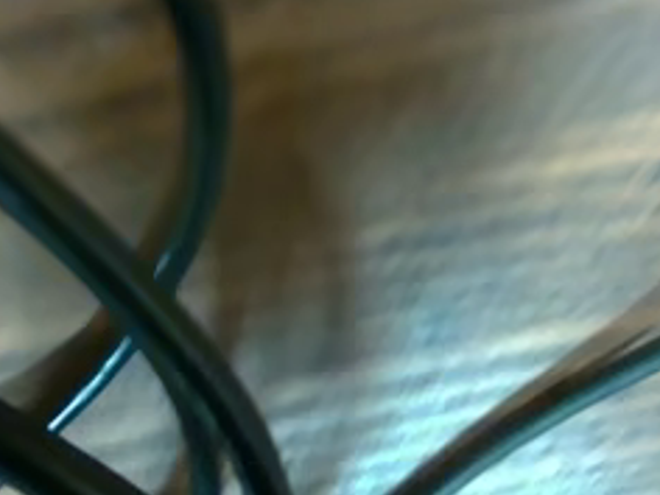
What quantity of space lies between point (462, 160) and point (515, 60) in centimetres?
1.3

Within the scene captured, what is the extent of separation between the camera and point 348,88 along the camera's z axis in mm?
111

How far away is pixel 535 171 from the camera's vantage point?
115 millimetres

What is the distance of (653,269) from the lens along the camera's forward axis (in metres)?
0.119

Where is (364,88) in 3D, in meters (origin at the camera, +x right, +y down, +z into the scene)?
(0.004, -0.019, 0.111)

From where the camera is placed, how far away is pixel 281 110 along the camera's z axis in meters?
0.112

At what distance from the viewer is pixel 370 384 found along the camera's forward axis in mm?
123

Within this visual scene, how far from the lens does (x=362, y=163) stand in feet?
0.374

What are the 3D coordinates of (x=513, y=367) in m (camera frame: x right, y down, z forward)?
(0.025, 0.017, 0.123)

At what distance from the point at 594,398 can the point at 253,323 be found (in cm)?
4.8

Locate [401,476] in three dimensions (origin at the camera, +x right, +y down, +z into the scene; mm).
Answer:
(10, 33, 127)

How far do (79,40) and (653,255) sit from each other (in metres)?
0.076

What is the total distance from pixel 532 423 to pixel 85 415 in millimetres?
62

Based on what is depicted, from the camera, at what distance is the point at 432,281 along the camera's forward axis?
0.390 ft

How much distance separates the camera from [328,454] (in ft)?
0.413

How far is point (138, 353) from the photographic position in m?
0.120

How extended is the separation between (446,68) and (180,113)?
3.2 centimetres

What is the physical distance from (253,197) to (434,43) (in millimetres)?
29
